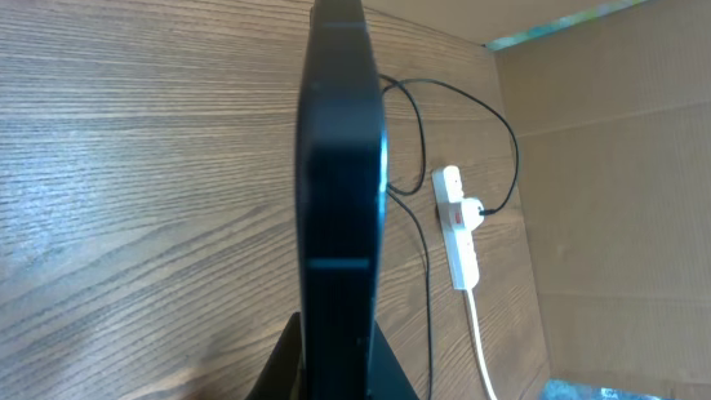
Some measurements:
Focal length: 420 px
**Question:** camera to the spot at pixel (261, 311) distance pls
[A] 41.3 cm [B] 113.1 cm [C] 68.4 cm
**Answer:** [A] 41.3 cm

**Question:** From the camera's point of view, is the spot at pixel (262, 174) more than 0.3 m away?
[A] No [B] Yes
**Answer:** [B] Yes

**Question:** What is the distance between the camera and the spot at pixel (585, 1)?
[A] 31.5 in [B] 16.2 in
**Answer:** [A] 31.5 in

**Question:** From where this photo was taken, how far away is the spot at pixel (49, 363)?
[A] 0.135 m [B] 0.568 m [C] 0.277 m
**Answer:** [C] 0.277 m

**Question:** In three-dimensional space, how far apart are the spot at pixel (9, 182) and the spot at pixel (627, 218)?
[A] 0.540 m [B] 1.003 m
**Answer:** [B] 1.003 m

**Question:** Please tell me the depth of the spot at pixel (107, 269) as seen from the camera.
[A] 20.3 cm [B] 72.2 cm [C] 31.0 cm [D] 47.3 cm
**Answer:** [C] 31.0 cm

